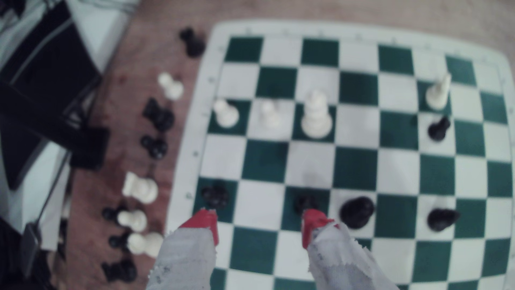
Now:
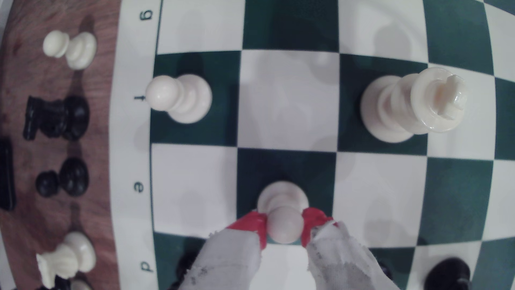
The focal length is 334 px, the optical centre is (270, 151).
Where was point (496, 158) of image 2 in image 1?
[378, 148]
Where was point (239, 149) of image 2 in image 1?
[248, 140]
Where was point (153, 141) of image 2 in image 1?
[208, 133]
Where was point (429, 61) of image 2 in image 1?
[337, 103]
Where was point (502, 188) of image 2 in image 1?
[386, 164]
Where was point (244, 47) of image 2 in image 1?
[254, 98]
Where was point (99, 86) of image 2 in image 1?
[183, 108]
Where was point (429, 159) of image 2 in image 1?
[334, 146]
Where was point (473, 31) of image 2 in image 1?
[366, 88]
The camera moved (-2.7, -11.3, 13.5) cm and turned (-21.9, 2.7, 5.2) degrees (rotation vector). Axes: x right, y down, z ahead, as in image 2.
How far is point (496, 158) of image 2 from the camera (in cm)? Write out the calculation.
Same point in image 1: (378, 148)
Lens distortion: too large to triangulate
Depth ~ 11.4 cm
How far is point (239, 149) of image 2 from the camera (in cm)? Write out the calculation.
Same point in image 1: (248, 140)
Lens distortion: small
Without the rotation = (248, 140) rotated by (21.9, -2.7, -5.2) degrees = (222, 7)
Disparity in y = 7 - 149 = -142 px
Pixels from centre = 7 - 151 = -144 px
Depth = (focal length * move down - pixels from centre * move ahead) / disparity = (334 * (-11.3) - (-144) * 13.5) / (-142) = (-3774.2 - (-1944)) / (-142) = -1830.2 / (-142) = 12.9 cm
